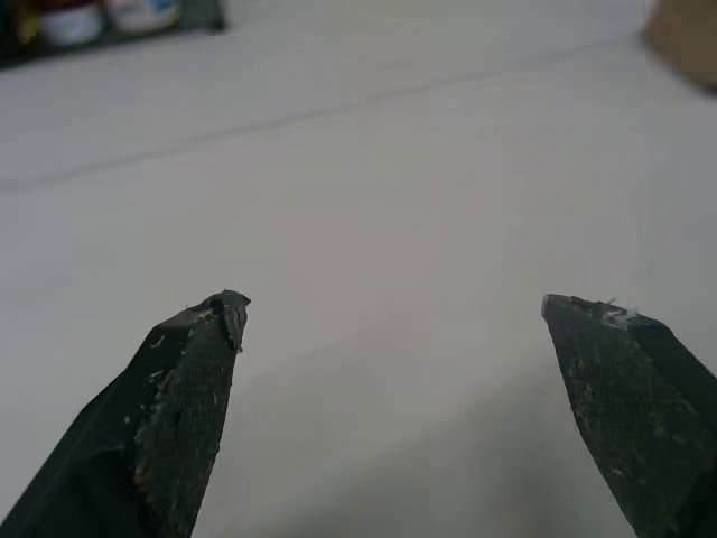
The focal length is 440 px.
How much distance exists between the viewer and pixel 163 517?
6.2cm

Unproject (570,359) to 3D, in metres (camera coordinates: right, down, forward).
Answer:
(0.043, 0.018, 0.089)

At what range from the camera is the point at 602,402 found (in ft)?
0.257

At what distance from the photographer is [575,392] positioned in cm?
8.7

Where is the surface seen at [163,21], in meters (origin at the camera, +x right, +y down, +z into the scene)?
(-0.186, -0.238, 0.418)

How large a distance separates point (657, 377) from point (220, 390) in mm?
75

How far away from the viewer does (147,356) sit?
6.9cm

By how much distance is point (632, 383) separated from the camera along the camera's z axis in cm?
7.0

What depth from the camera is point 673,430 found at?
62 mm

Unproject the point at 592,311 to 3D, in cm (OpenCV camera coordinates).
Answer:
(4.5, 0.8, 8.5)

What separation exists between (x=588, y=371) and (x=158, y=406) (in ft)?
0.244

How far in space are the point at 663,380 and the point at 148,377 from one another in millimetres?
76

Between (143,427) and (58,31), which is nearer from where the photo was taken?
(143,427)

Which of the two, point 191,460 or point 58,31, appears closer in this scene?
point 191,460

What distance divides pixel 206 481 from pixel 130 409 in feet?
0.081

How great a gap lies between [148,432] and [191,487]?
0.056 ft

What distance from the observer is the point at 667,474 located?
0.063m

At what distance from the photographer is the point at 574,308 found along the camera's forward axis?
3.51 inches

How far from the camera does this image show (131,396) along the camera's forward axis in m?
0.062

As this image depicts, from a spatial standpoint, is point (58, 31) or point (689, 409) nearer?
point (689, 409)
